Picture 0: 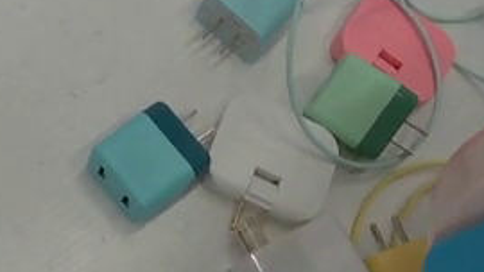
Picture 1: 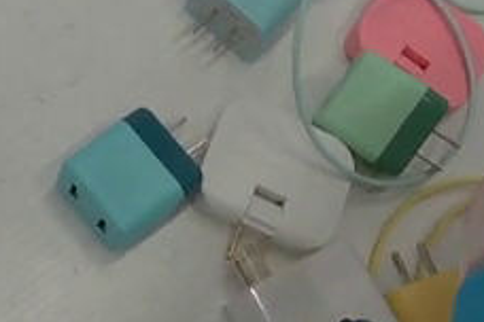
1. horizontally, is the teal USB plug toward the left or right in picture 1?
left
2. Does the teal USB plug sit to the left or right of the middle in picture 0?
left
